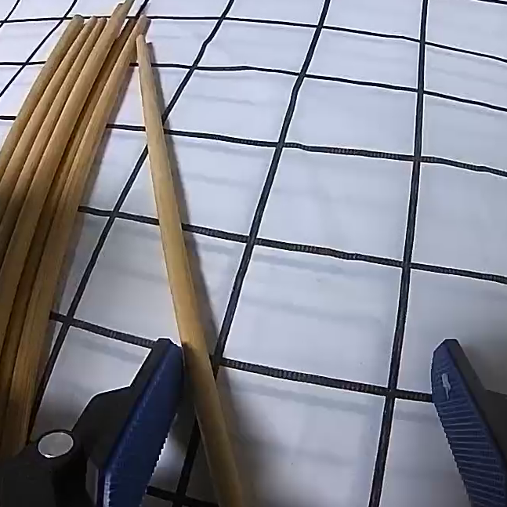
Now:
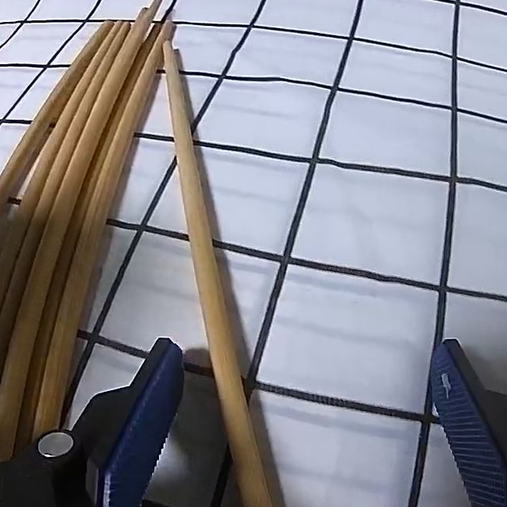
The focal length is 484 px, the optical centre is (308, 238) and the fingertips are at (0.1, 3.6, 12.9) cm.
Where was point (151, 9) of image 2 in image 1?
[126, 4]
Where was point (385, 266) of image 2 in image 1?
[349, 244]
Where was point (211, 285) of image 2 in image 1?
[180, 267]
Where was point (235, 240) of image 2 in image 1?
[204, 223]
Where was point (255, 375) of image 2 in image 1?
[221, 352]
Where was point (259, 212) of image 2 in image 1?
[227, 196]
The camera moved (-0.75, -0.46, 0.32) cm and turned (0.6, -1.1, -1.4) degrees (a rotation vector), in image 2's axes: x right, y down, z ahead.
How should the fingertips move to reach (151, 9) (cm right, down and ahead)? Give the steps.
Same point in image 1: (126, 4)
Lens distortion: too large to triangulate
Depth ≈ 20.9 cm
Right of the camera ≈ -7.7 cm
Down from the camera ≈ -11.3 cm
From the fingertips = (right, down, depth) - fingertips = (-7.7, -11.3, 20.9) - (0.1, 3.6, 12.9) = (-7.8, -14.9, 8.0) cm
Between the fingers? no
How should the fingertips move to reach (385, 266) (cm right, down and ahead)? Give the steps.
Same point in image 1: (349, 244)
Lens distortion: small
With the camera's turn undone = (349, 244) rotated by (-0.6, 1.1, 1.4) degrees = (358, 250)
Shift in x = 358 - 385 = -27 px
Pixels from centre = 358 - 308 = 50 px
Depth = (focal length × move right - pixels from centre × move ahead) / shift = (484 × (-0.75) - 50 × 0.32) / (-27) = (-363 - 16) / (-27) = -379 / (-27) = 14.0 cm
Right of the camera = (x - centre x) × depth / focal length = (385 - 308) × 14.0 / 484 = 2.2 cm
Down from the camera = (y - centre y) × depth / focal length = (266 - 238) × 14.0 / 484 = 0.8 cm
From the fingertips = (right, down, depth) - fingertips = (2.2, 0.8, 14.0) - (0.1, 3.6, 12.9) = (2.1, -2.8, 1.1) cm
Between the fingers? no
